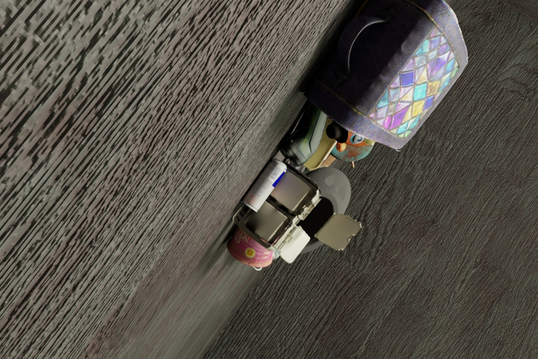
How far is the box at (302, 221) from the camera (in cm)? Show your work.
Opposite edges: (233, 223), (361, 223)
Actual span: about 22.8 cm
Span in pixels = 361 - 233 = 128 px
Focal length: about 500 px
Depth = focal length * actual span / span in pixels = 500 * 22.8 / 128 = 89.1 cm
